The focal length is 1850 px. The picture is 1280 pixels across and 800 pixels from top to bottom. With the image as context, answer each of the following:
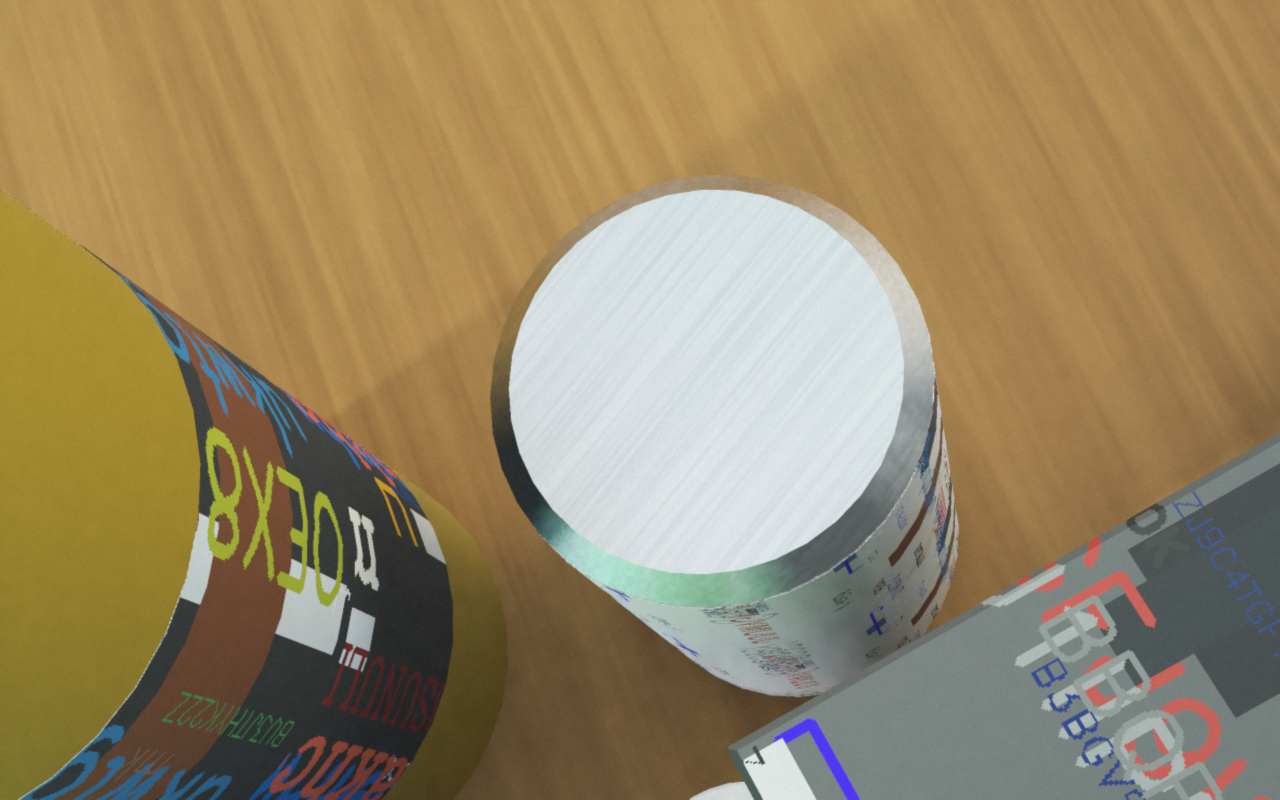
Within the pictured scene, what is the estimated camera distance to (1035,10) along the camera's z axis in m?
0.405

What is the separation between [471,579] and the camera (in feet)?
1.220

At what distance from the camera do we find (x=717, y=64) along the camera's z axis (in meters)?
0.416

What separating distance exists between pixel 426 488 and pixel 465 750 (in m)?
0.060

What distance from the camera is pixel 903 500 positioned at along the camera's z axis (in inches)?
10.47

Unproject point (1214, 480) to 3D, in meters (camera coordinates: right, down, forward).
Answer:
(0.049, 0.007, 0.157)

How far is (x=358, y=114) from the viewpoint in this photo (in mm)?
430

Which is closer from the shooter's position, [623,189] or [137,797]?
[137,797]

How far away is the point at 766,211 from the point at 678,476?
0.042 m

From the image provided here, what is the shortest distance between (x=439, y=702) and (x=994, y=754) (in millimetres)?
206

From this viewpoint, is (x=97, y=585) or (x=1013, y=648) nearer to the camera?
(x=1013, y=648)

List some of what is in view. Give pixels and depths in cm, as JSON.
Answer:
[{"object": "can", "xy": [734, 429], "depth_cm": 26.5}]

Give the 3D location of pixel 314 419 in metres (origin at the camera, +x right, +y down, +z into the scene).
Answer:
(-0.056, 0.003, 0.317)

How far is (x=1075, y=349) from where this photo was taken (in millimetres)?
383

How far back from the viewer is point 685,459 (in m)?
0.266

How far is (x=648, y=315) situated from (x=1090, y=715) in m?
0.130

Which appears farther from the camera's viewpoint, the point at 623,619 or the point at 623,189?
the point at 623,189

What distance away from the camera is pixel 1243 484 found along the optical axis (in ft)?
0.513
